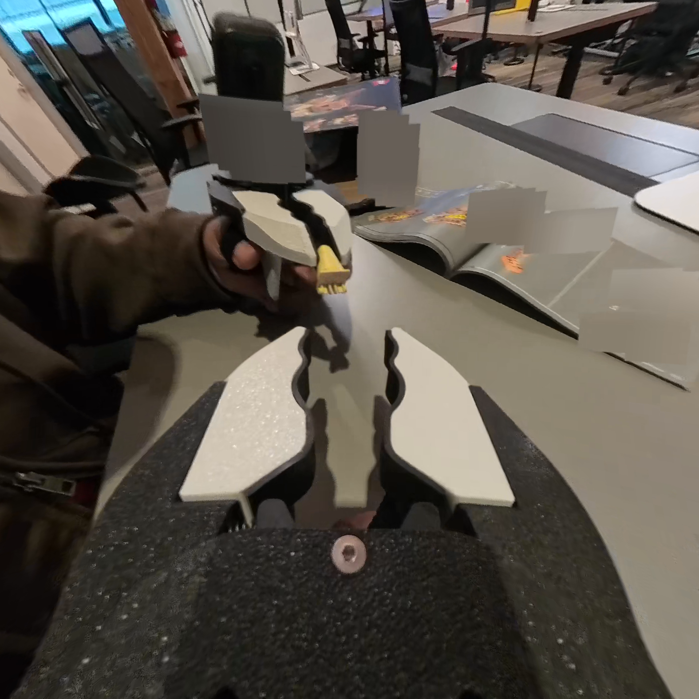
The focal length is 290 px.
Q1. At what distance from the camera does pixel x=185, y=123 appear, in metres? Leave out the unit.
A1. 1.541

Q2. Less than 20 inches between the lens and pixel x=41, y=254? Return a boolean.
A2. true

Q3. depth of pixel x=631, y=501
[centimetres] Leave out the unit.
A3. 16.0

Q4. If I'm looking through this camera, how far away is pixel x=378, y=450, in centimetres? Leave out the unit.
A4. 20.0

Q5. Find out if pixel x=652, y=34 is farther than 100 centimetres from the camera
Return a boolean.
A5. true

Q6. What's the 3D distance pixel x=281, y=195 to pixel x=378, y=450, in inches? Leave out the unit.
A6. 7.8

